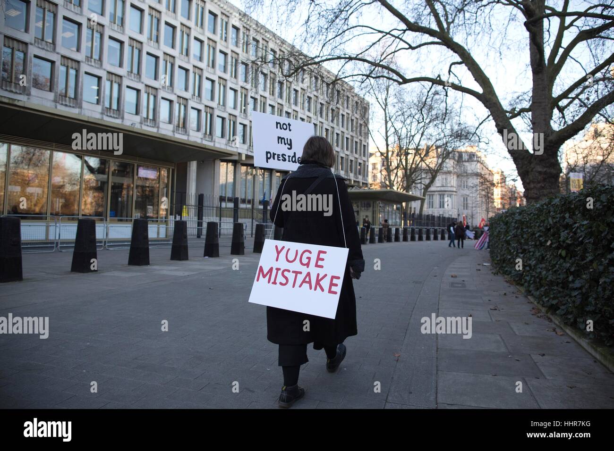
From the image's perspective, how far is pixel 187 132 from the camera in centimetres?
3791

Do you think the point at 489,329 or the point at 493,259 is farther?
the point at 493,259

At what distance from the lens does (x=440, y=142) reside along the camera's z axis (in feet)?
138

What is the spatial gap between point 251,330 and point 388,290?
153 inches

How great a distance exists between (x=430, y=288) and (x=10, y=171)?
16.4 meters

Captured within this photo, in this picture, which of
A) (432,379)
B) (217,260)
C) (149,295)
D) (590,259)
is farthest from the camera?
(217,260)

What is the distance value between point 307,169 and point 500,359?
2.65 m

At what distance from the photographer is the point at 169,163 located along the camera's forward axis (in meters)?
21.0

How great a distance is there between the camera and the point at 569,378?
11.7 feet

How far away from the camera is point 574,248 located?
5.04 meters

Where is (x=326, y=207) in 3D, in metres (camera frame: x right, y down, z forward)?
(0.15, -0.13, 3.19)

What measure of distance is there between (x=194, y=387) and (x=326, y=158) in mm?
2049

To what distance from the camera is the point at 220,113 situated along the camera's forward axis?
135 ft

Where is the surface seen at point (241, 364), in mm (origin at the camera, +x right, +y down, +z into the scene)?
(-592, 1253, 3809)

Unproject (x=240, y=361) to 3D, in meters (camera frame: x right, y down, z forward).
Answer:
(-0.61, 1.25, 3.90)

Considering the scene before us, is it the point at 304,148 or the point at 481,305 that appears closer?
the point at 304,148

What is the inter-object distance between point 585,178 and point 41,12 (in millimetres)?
34543

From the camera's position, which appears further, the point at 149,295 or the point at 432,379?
the point at 149,295

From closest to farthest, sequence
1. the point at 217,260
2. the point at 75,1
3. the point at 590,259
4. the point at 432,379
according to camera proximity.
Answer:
the point at 432,379
the point at 590,259
the point at 217,260
the point at 75,1

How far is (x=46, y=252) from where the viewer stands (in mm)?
12773

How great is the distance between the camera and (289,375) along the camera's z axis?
9.84 feet

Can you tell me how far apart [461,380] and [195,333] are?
2815 mm

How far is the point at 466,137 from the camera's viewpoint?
17.4 meters
